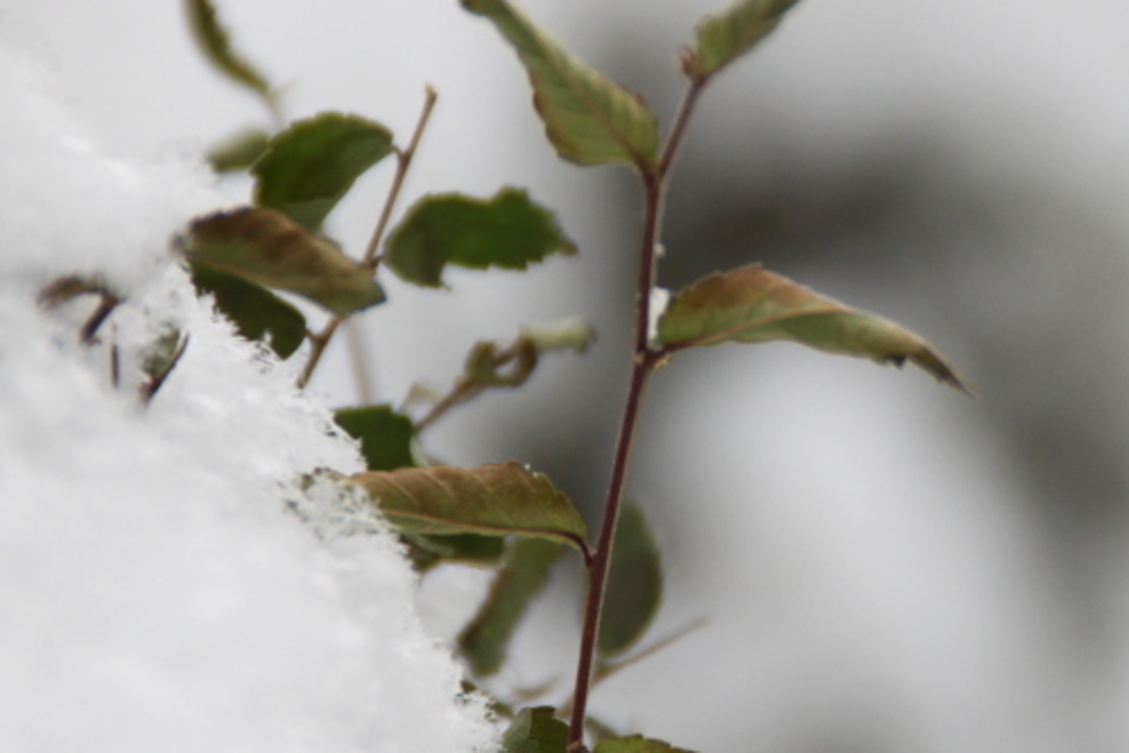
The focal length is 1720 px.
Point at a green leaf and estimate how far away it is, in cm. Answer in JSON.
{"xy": [788, 319], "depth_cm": 15.9}
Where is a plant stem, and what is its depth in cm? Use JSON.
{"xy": [607, 518], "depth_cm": 16.5}
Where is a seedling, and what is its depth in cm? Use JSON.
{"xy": [510, 489], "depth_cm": 16.3}
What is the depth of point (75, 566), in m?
0.133
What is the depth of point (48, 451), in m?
0.140
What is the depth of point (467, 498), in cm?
16.1
